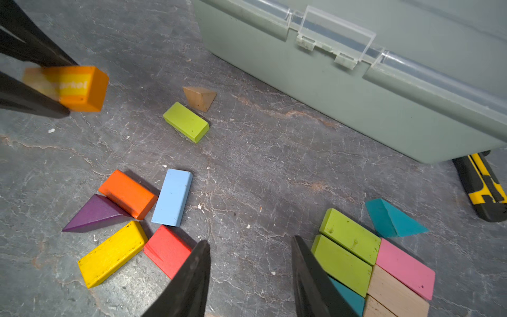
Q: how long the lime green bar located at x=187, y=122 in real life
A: approximately 2.5 inches
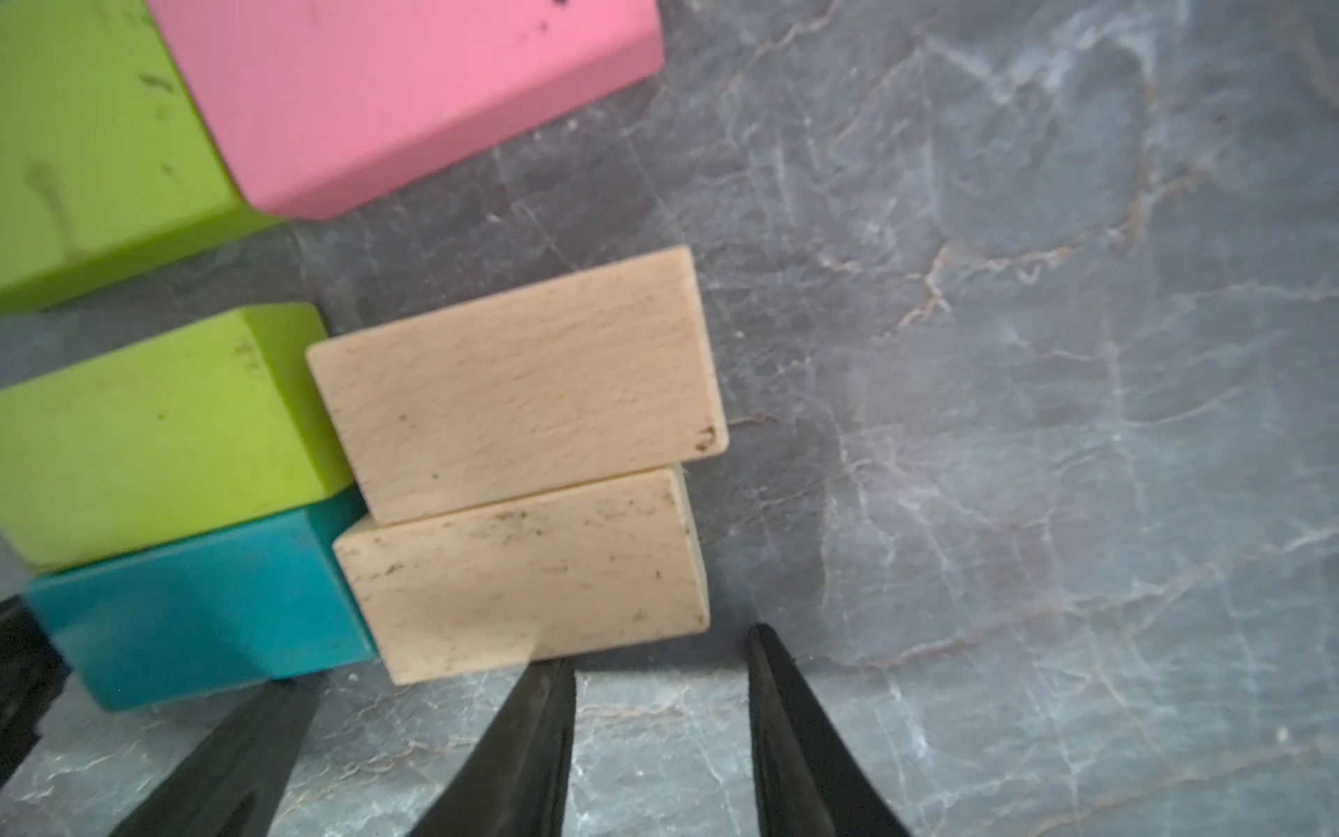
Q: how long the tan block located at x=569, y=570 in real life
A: approximately 2.4 inches
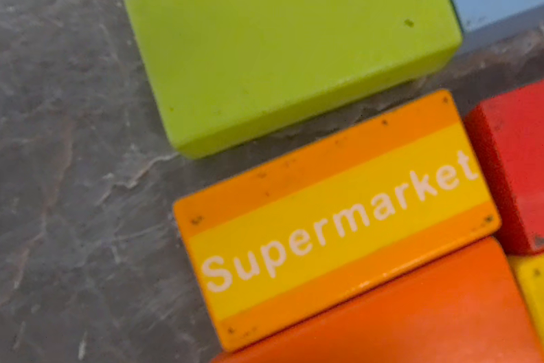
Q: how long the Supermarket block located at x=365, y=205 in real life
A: approximately 2.2 inches
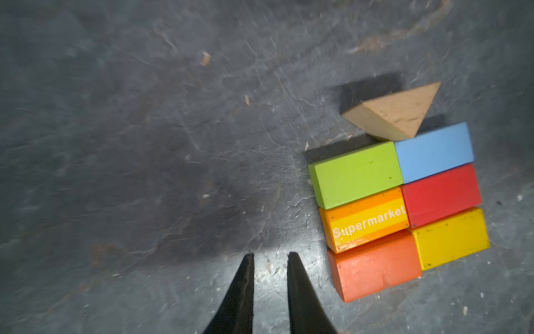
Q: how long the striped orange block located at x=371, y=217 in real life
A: approximately 2.4 inches
